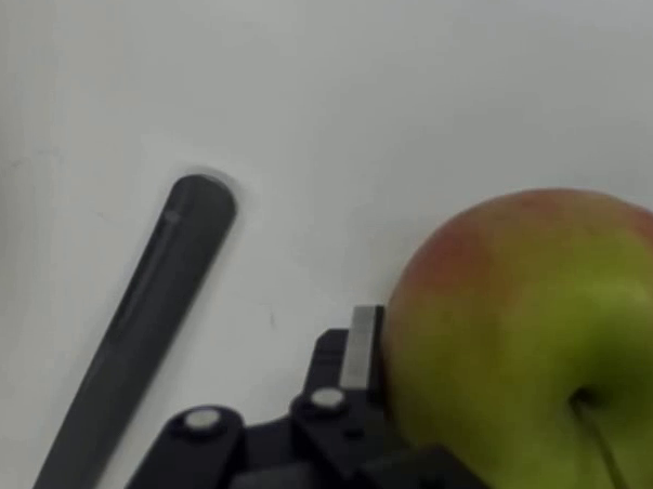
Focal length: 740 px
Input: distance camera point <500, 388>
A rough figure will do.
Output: 5 inches
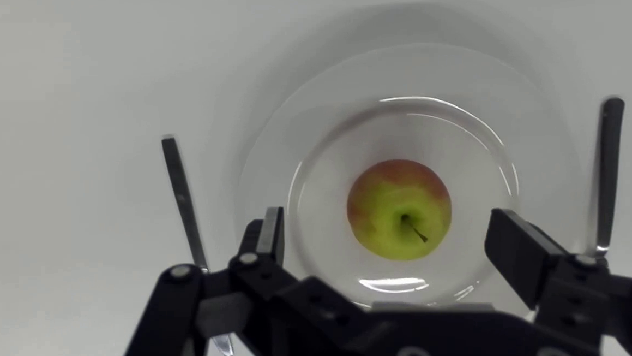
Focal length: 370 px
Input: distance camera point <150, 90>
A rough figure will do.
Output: 11 inches
